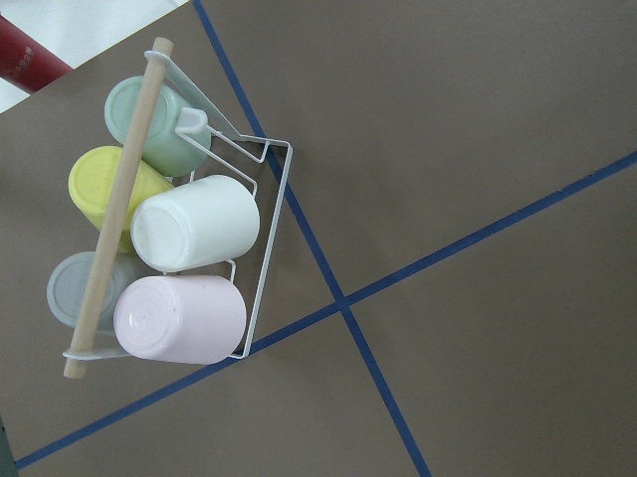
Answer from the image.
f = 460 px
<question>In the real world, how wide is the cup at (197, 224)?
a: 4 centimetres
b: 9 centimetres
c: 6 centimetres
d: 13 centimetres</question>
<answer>c</answer>
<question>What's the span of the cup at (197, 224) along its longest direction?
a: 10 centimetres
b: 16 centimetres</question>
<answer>a</answer>
